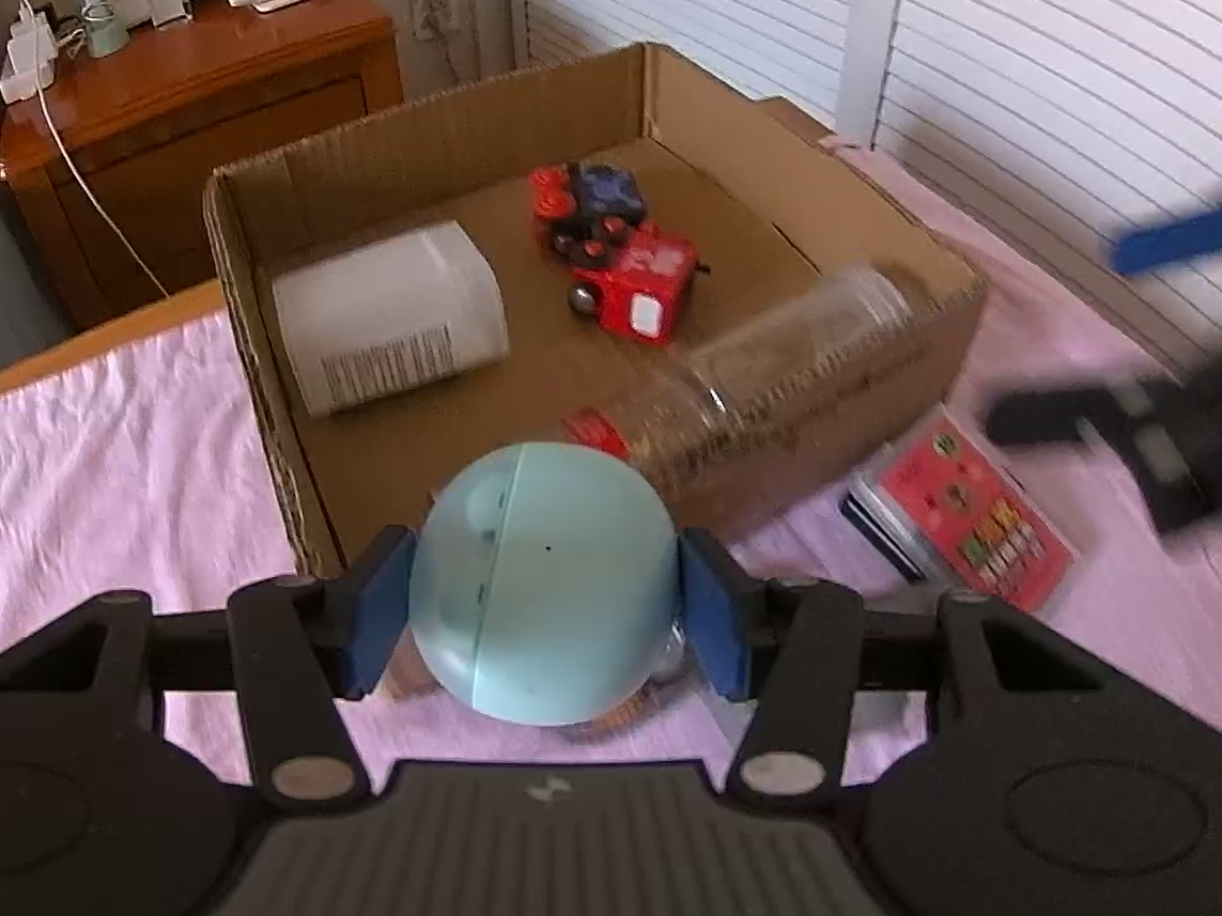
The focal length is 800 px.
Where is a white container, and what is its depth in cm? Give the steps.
Location: (391, 322)
Edges: (286, 349), (498, 282)
Size in pixels = sqrt((498 - 286)^2 + (349 - 282)^2) = 222 px
True size ≈ 8.2 cm
Depth = focal length * true size / size in pixels = 800 * 8.2 / 222 = 29.5 cm
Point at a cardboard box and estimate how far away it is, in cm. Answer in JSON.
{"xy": [898, 373], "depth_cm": 25.5}
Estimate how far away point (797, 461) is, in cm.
25.7
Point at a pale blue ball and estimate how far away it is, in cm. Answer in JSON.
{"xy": [545, 557], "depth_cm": 13.6}
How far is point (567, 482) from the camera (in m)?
0.145
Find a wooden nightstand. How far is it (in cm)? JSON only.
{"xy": [215, 87], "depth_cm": 76.2}
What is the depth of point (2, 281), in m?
0.658
